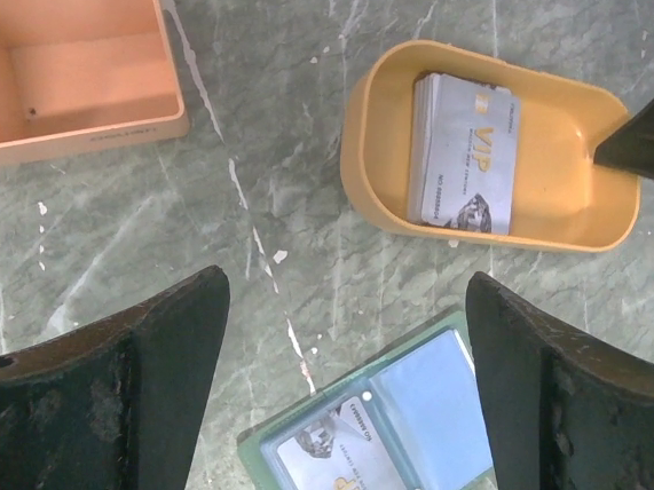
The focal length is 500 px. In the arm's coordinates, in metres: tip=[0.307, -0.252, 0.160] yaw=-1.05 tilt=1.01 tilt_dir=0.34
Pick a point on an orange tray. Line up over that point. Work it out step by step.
Orange tray: at (575, 198)
Where the gripper would land: (285, 271)
Error right in the picture ~ 0.193 m
Error up in the picture ~ 0.052 m
Picture right, in the arm's axes = (cos(yaw), sin(yaw)) = (cos(-1.05), sin(-1.05)) = (0.498, -0.867)
Picture up, in the arm's axes = (-sin(yaw), cos(yaw)) = (0.867, 0.498)
Move = error right * picture right + error up * picture up = 0.193 * (0.498, -0.867) + 0.052 * (0.867, 0.498) = (0.141, -0.141) m
New position = tip + move = (0.307, -0.252) + (0.141, -0.141) = (0.448, -0.393) m
Distance to move = sqrt(0.141**2 + (-0.141)**2) = 0.199 m
Lined up already (within 0.02 m)? 0.199 >= 0.02, so no
